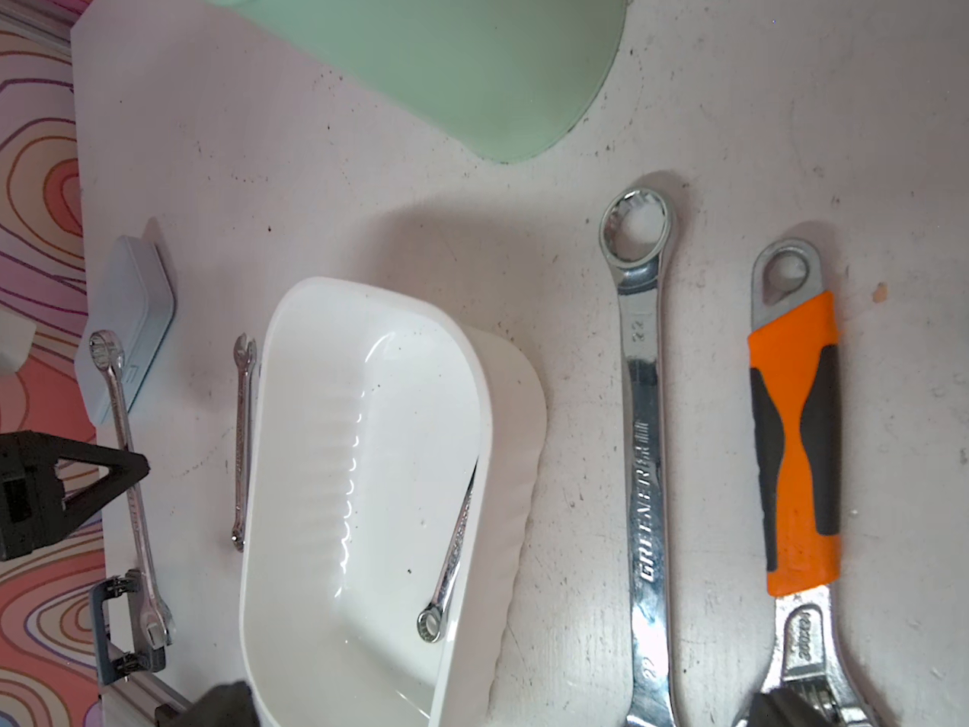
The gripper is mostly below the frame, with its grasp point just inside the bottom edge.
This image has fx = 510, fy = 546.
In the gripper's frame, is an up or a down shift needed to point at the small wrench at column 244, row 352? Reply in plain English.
The gripper should go down.
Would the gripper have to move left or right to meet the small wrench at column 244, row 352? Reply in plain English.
Easy: left.
